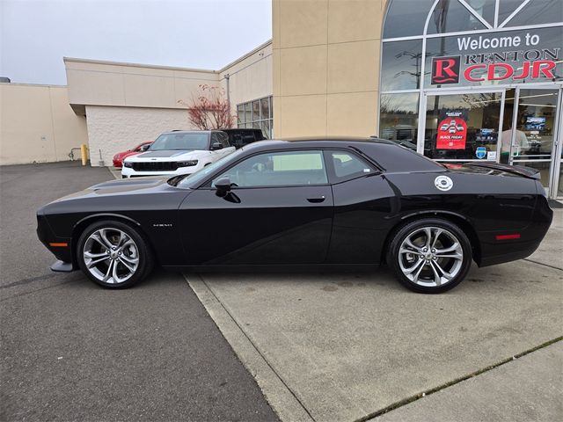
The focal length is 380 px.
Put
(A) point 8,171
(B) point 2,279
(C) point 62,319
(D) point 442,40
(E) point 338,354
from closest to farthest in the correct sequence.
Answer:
(E) point 338,354, (C) point 62,319, (B) point 2,279, (D) point 442,40, (A) point 8,171

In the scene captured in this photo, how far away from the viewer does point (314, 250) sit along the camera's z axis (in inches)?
148

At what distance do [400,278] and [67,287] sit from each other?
348 centimetres

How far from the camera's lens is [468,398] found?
88.1 inches

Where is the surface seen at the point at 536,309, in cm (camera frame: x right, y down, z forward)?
(225, 88, 333)

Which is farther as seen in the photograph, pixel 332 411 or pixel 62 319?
pixel 62 319

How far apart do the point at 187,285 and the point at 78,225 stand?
1.27 metres

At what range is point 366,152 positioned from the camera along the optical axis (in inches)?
152

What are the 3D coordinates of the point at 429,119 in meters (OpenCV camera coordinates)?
(3.42, -2.12, 8.69)

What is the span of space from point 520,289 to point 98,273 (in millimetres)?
4298

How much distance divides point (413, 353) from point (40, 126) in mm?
31367

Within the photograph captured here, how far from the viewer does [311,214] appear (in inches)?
144

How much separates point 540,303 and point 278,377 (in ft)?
8.53

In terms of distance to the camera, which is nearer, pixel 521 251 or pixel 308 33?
pixel 521 251

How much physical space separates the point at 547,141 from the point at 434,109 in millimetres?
2424

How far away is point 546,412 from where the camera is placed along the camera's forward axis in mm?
2119

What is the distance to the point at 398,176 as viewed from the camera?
3740mm

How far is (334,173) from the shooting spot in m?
3.80

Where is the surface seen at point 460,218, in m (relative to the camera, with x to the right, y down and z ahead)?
(1.74, 0.07, 3.66)

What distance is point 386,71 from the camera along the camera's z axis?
8.92 m

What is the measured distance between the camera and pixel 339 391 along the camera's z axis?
2.32m

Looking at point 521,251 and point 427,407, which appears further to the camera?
point 521,251

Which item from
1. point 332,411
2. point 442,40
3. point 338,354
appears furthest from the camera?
point 442,40
